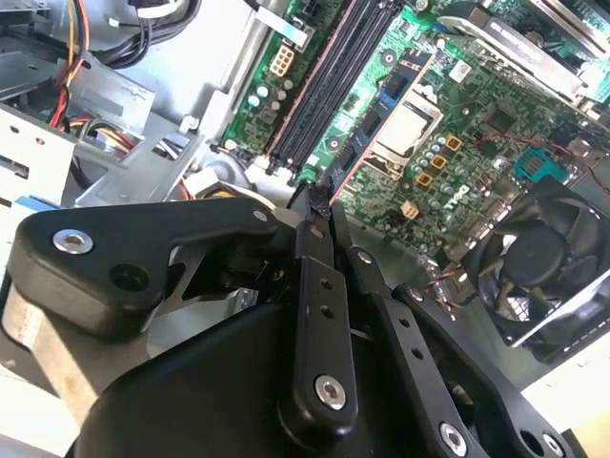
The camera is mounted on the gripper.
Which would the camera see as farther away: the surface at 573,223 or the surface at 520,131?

The surface at 520,131

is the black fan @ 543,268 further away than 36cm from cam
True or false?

False

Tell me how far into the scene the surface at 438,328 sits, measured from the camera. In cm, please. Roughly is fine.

10cm

